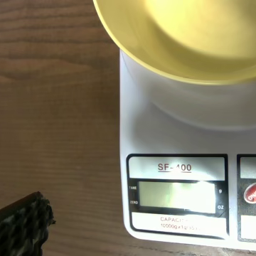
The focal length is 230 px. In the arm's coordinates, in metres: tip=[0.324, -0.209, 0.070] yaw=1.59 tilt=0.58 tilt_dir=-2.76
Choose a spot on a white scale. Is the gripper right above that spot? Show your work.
White scale: pixel (174, 128)
Spot straight below the gripper: (180, 186)
Gap right in the picture ≈ -0.003 m
Gap up in the picture ≈ 0.039 m
Picture right, in the arm's axes = (cos(yaw), sin(yaw)) = (cos(1.59), sin(1.59)) = (-0.019, 1.000)
Picture up, in the arm's axes = (-sin(yaw), cos(yaw)) = (-1.000, -0.019)
Move = gap right * picture right + gap up * picture up = -0.003 * (-0.019, 1.000) + 0.039 * (-1.000, -0.019) = (-0.039, -0.004) m
New position = tip + move = (0.324, -0.209) + (-0.039, -0.004) = (0.285, -0.213) m
Length of the move = sqrt((-0.039)^2 + (-0.004)^2) = 0.039 m
Lined up (within 0.02 m)? 0.039 >= 0.02, so no
